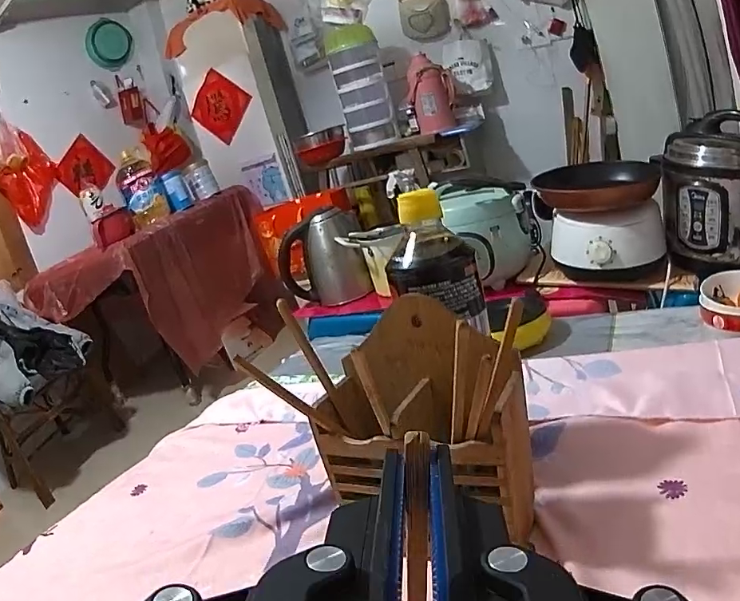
Figure out whether the surface at (x=639, y=148) or the dark sauce bottle seen at (x=434, y=259) is nearer the camera.
dark sauce bottle seen at (x=434, y=259)
Depth estimate for the holder seen at (x=418, y=403), please. I need it in m. Roughly is fine. Just the number.
0.3
I'm trying to tell which is farther from the camera, the surface at (x=440, y=237) or the surface at (x=100, y=207).
surface at (x=100, y=207)
I wonder if the surface at (x=575, y=203) is further away from the camera than the surface at (x=255, y=145).
no
From this vantage point, how far off is the surface at (x=227, y=44) (m)? Roughly is fine. Just the number.
2.3
Along the viewing direction, how far away is the surface at (x=160, y=405) (m)? Roughly is fine. Just the number.
2.1
Next, the distance between the dark sauce bottle seen at (x=434, y=259) and the holder seen at (x=418, y=403). I need it in m. Roughly is fine. Just the number.
0.1
Estimate, in the real 3D scene, the distance from the surface at (x=100, y=207) to the surface at (x=575, y=203). I need it in m. Roughly is fine. Just the number.
1.8
